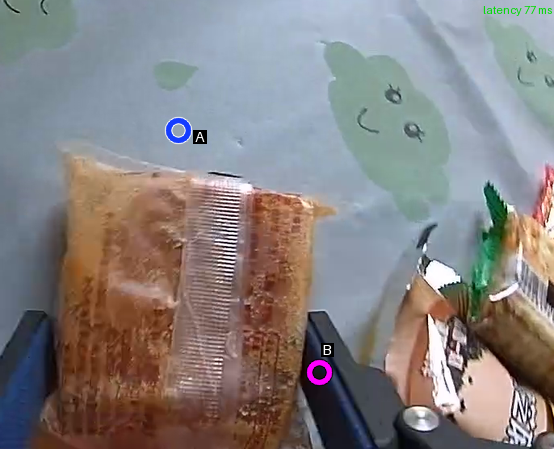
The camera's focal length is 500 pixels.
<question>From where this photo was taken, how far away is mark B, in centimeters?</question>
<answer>10.2</answer>
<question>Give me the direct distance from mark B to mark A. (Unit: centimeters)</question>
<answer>8.2</answer>
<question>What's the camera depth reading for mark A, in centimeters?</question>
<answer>14.4</answer>
